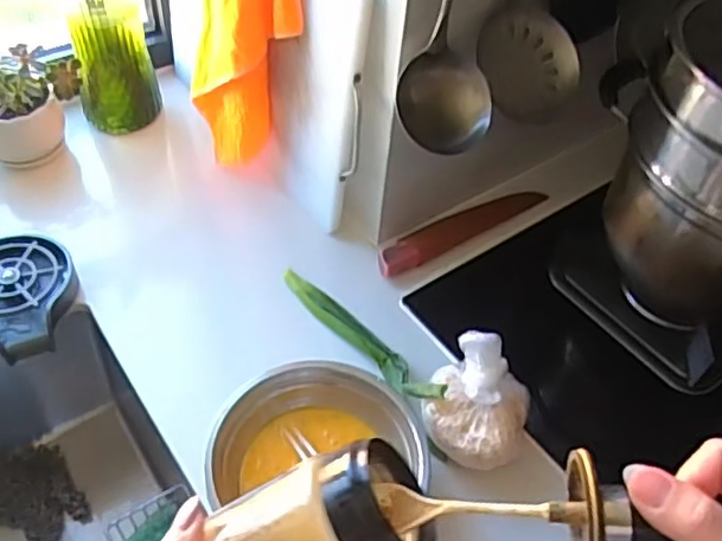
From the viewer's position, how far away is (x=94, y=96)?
872 mm

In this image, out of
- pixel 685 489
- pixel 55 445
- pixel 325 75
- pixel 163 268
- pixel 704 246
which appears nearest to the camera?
pixel 685 489

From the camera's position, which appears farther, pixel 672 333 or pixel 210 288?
pixel 210 288

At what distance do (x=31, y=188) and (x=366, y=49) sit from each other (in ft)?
1.701

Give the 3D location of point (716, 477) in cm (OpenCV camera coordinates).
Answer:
(15.2, 8.8, 30.6)

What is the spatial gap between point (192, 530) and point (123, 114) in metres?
0.689

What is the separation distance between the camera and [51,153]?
88.7 centimetres

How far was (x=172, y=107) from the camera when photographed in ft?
3.299

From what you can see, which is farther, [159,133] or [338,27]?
[159,133]

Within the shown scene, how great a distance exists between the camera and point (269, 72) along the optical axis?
77.0 cm

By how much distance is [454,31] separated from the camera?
1.963 ft

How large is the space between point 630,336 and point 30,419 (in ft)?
2.818

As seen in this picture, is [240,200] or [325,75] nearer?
[325,75]

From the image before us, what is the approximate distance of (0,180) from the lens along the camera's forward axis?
87.5 centimetres

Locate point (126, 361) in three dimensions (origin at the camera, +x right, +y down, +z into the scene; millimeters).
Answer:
(-383, 149, 1126)

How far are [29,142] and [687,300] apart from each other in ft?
2.509

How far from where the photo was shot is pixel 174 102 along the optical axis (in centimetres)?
100.3

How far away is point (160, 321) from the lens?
1.122 m

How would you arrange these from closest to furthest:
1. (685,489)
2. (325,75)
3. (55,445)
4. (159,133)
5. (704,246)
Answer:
(685,489) < (704,246) < (325,75) < (55,445) < (159,133)

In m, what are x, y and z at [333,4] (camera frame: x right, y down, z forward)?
(-0.025, -0.243, 0.628)

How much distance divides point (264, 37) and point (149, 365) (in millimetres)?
634

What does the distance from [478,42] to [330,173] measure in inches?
8.20

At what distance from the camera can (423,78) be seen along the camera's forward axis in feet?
1.981
